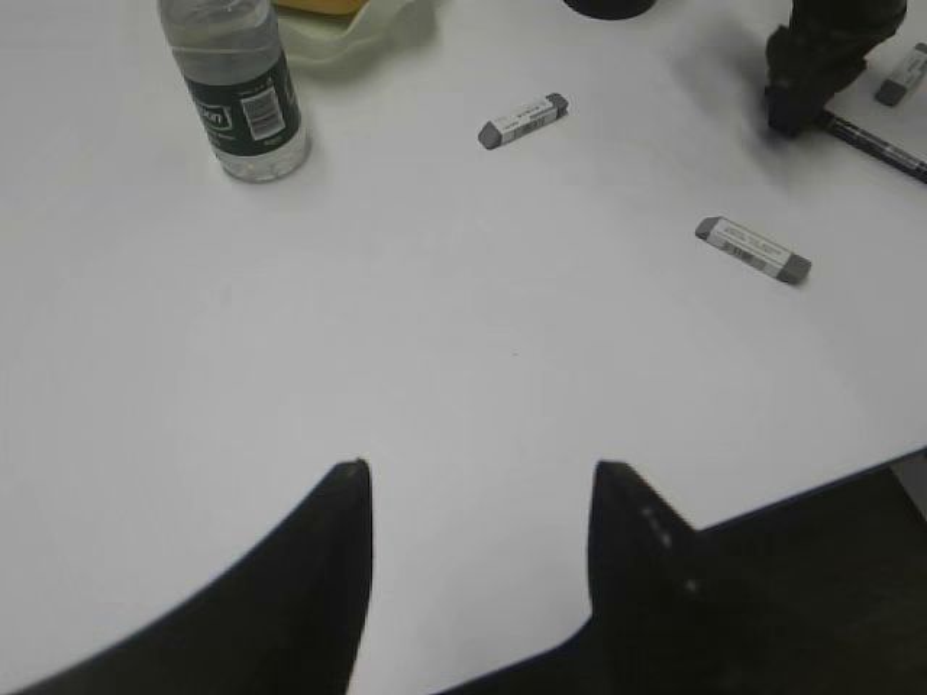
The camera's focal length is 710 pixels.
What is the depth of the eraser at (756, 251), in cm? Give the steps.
True size ≈ 6.5 cm
Opposite edges: (701, 224), (806, 276)
Apparent size = sqrt((806 - 701)^2 + (276 - 224)^2) = 117 px
Depth = focal length * true size / apparent size = 710 * 6.5 / 117 = 39.4 cm
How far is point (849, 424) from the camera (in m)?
0.363
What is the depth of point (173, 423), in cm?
36.6
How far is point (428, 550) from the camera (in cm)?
33.0
